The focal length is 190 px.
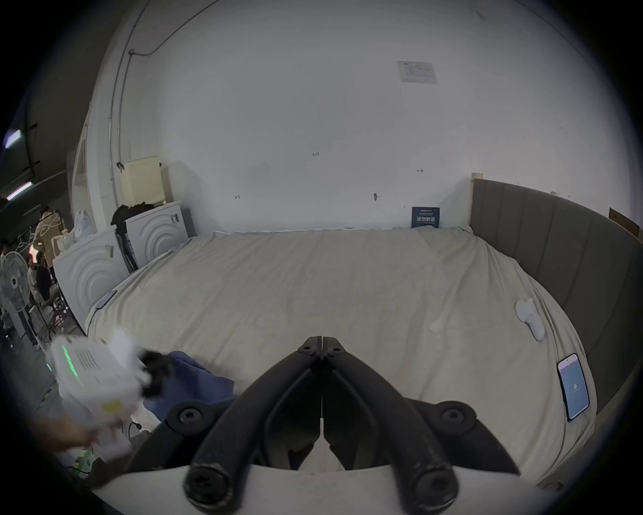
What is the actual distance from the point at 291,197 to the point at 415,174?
0.79 meters

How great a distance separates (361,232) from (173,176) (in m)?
1.83

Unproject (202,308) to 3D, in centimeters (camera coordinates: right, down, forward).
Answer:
(-37.0, 15.9, 50.6)

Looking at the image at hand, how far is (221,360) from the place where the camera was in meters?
0.34

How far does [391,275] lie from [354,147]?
31.87 inches

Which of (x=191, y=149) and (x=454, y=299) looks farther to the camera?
(x=191, y=149)

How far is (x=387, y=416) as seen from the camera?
0.04 m

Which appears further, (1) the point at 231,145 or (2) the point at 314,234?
(1) the point at 231,145

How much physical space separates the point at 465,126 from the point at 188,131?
2081 mm

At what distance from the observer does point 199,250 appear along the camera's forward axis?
1010 mm

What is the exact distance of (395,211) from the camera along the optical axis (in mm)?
1082

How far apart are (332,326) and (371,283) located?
0.647 feet

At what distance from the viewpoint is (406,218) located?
42.59 inches

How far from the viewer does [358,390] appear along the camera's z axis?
6.2 cm

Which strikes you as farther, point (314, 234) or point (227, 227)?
point (227, 227)

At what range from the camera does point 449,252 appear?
0.64m

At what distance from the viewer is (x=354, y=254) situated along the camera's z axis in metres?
0.74

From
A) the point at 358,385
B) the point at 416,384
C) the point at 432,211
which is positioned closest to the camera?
the point at 358,385

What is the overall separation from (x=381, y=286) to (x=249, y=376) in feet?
1.35

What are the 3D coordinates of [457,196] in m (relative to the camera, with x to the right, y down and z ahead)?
(0.830, -0.370, 0.932)

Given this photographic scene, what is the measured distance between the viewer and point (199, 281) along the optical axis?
2.160 ft

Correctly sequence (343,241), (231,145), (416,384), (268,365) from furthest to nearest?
1. (231,145)
2. (343,241)
3. (268,365)
4. (416,384)

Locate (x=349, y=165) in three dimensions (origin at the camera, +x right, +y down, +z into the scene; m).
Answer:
(0.167, -0.547, 1.035)
